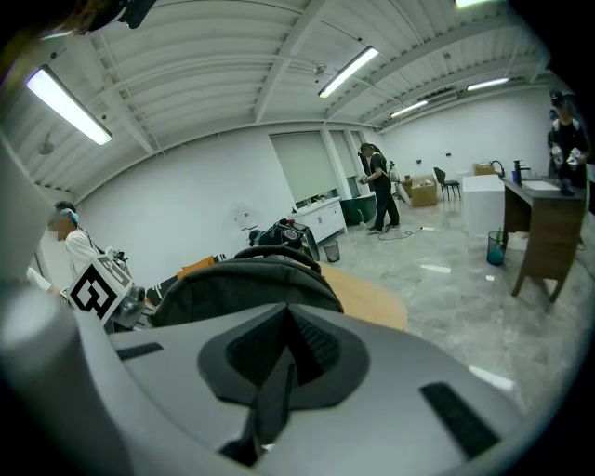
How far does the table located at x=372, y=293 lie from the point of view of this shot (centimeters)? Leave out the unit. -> 64
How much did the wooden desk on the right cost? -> I can't tell its price from a photo.
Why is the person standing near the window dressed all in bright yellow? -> They aren't; their clothes are dark.
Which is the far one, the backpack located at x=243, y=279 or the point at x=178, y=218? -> point at x=178, y=218
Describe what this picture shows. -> A wide fisheye view from a gripper shows a white room with a shiny tiled floor, a dark bag close by, a few people, desks, boxes and bright ceiling lights.
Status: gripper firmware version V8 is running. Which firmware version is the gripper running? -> V8
